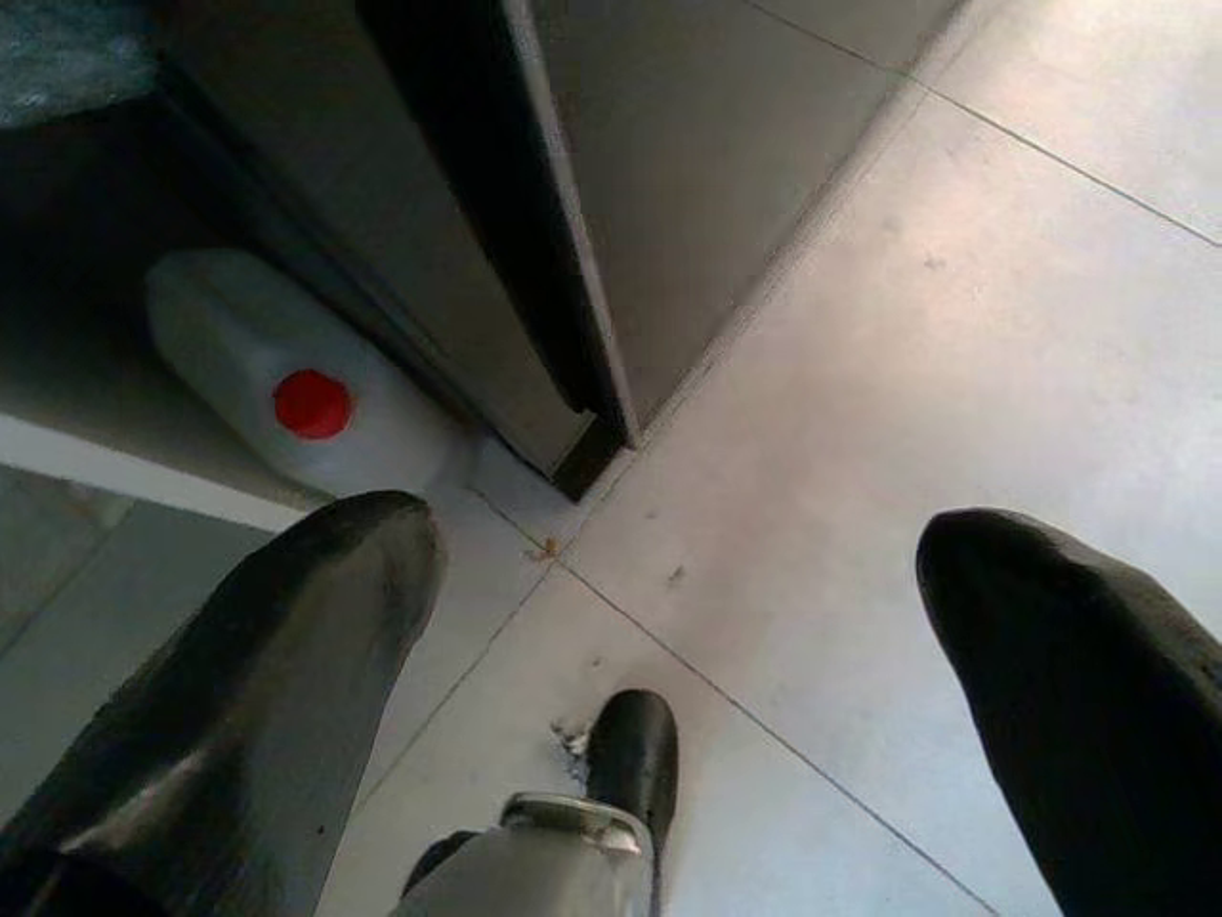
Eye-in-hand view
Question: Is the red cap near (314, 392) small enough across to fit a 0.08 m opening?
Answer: Yes.

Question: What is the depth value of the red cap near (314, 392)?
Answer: Approximately 48.6 cm.

